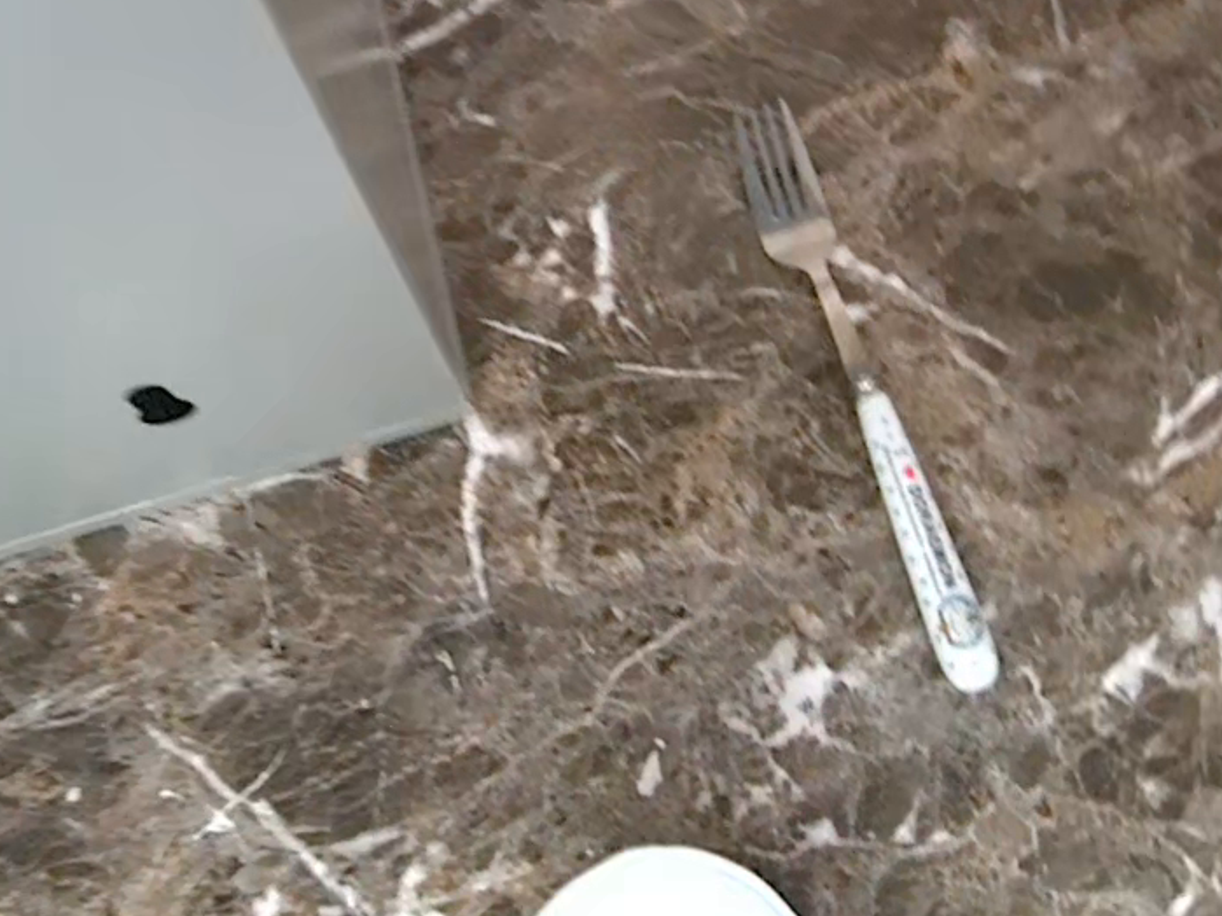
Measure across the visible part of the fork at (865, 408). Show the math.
True size ~ 18.6 cm
Opposite edges: (751, 110), (974, 693)
Size in pixels = sqrt((974 - 751)**2 + (693 - 110)**2) = 624 px
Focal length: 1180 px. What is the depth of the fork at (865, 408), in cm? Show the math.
Depth = focal length * true size / size in pixels = 1180 * 18.6 / 624 = 35.2 cm
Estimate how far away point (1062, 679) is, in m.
0.32
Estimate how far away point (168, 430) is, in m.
0.32
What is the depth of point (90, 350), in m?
0.27
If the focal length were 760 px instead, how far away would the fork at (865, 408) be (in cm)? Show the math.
Depth = focal length * true size / size in pixels = 760 * 18.6 / 624 = 22.7 cm
